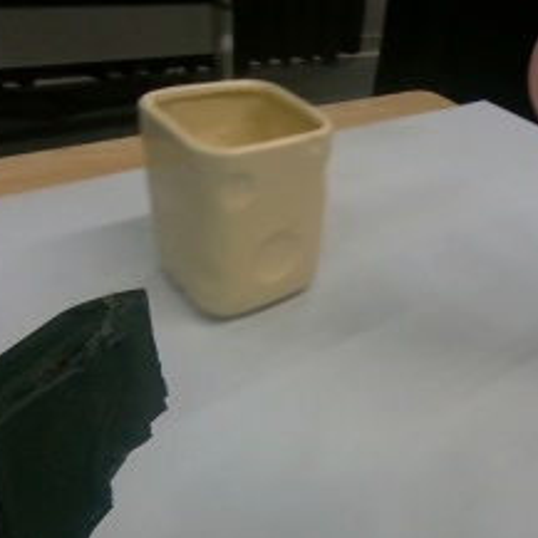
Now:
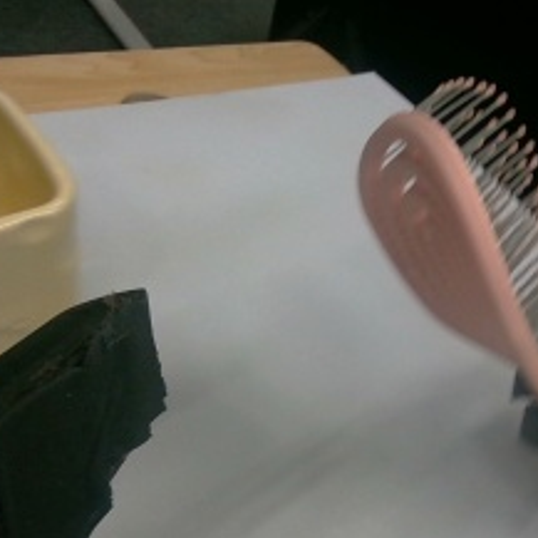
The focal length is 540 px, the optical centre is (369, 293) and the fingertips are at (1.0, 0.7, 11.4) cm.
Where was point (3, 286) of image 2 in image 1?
[292, 191]
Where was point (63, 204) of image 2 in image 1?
[327, 130]
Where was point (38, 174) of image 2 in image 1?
[305, 121]
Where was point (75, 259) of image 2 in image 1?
[326, 183]
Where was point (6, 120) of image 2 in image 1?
[276, 100]
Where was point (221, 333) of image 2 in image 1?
[410, 275]
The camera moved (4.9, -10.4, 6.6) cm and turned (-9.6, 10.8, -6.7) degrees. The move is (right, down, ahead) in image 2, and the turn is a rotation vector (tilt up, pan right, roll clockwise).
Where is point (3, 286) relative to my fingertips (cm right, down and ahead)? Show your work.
Same point in image 1: (292, 191)
Lens distortion: small
Without the rotation = (292, 191) rotated by (9.6, -10.8, 6.7) degrees = (197, 70)
Parallax in y = 70 − 286 = -216 px
Pixels from centre = 70 − 293 = -223 px
Depth = (focal length × move down − pixels from centre × move ahead) ÷ parallax = (540 × (-10.4) − (-223) × 6.6) ÷ (-216) = (-5616 − (-1471.8)) ÷ (-216) = -4144.2 ÷ (-216) = 19.2 cm
Right of the camera = (x − centre x) × depth ÷ focal length = (3 − 369) × 19.2 ÷ 540 = -13.0 cm
Down from the camera = (y − centre y) × depth ÷ focal length = (286 − 293) × 19.2 ÷ 540 = -0.2 cm
From the fingertips = (right, down, depth) − fingertips = (-13.0, -0.2, 19.2) − (1.0, 0.7, 11.4) = (-14.0, -0.9, 7.8) cm
Between the fingers? no
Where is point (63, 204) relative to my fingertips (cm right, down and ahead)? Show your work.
Same point in image 1: (327, 130)
Lens distortion: small
Without the rotation = (327, 130) rotated by (9.6, -10.8, 6.7) degrees = (242, 7)
Parallax in y = 7 − 204 = -197 px
Pixels from centre = 7 − 293 = -286 px
Depth = (focal length × move down − pixels from centre × move ahead) ÷ parallax = (540 × (-10.4) − (-286) × 6.6) ÷ (-197) = (-5616 − (-1887.6)) ÷ (-197) = -3728.4 ÷ (-197) = 18.9 cm
Right of the camera = (x − centre x) × depth ÷ focal length = (63 − 369) × 18.9 ÷ 540 = -10.7 cm
Down from the camera = (y − centre y) × depth ÷ focal length = (204 − 293) × 18.9 ÷ 540 = -3.1 cm
From the fingertips = (right, down, depth) − fingertips = (-10.7, -3.1, 18.9) − (1.0, 0.7, 11.4) = (-11.7, -3.8, 7.5) cm
Between the fingers? no
